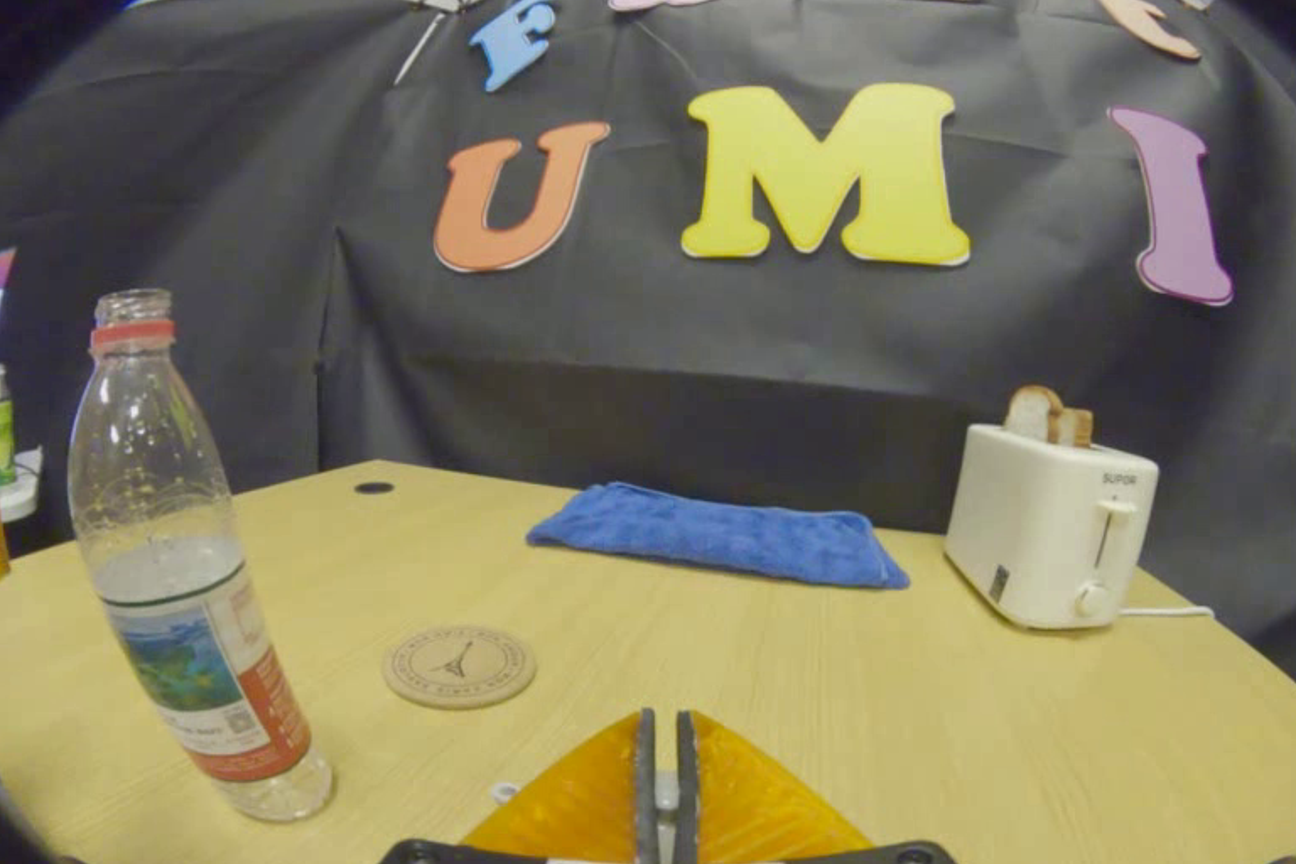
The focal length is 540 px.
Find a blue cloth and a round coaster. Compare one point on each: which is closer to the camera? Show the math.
Blue cloth: at (815, 547), depth ≈ 51.1 cm
Round coaster: at (463, 665), depth ≈ 28.4 cm
Comparison: 28.4 < 51.1
Closer to the camera: round coaster
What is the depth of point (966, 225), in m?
0.489
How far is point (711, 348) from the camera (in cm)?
64.4
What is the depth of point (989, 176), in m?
0.456
